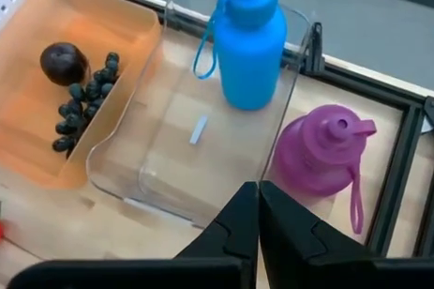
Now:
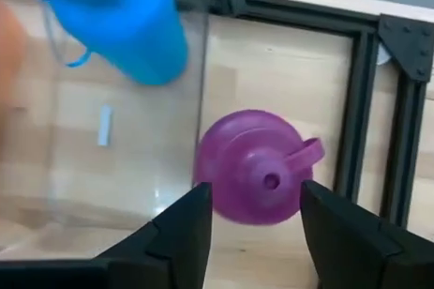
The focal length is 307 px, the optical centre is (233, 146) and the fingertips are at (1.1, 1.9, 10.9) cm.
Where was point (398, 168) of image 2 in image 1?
[432, 222]
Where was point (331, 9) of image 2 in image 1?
[388, 85]
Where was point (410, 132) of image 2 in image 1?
out of view
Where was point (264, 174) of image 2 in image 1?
[338, 118]
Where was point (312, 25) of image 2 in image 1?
[371, 94]
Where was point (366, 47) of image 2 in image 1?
[413, 117]
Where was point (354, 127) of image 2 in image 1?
[396, 176]
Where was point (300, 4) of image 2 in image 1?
[365, 77]
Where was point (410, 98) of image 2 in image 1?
out of view
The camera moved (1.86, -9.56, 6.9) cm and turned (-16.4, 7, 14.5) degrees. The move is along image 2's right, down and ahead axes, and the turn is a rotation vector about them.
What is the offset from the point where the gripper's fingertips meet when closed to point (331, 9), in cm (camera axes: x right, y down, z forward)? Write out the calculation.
Same point in image 1: (388, 85)
Lens distortion: small
Corrected for the turn = (388, 85) rotated by (16.4, -7, -14.5) degrees = (327, -45)
Parallax in y = -45 - 9 = -54 px
Pixels from centre = -45 - 146 = -191 px
Depth = (focal length * move down - pixels from centre * move ahead) / parallax = (307 * (-9.56) - (-191) * 6.9) / (-54) = (-2934.92 - (-1317.9)) / (-54) = -1617.02 / (-54) = 29.9 cm
Right of the camera = (x - centre x) * depth / focal length = (331 - 233) * 29.9 / 307 = 9.5 cm
Down from the camera = (y - centre y) * depth / focal length = (9 - 146) * 29.9 / 307 = -13.3 cm
Offset = (right, down, depth) - fingertips = (9.5, -13.3, 29.9) - (1.1, 1.9, 10.9) = (8.4, -15.2, 19.0) cm
If I closed now, would that point be between the fingertips? no
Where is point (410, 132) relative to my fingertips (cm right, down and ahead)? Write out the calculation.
Same point in image 1: out of view, so can't triangulate
Estimated depth: about 30.7 cm
Right of the camera = (x - centre x) * depth / focal length = (410 - 233) * 30.7 / 307 = 17.7 cm
Down from the camera = (y - centre y) * depth / focal length = (132 - 146) * 30.7 / 307 = -1.4 cm
Offset = (right, down, depth) - fingertips = (17.7, -1.4, 30.7) - (1.1, 1.9, 10.9) = (16.6, -3.3, 19.8) cm
If I closed now, would that point be between the fingertips? no
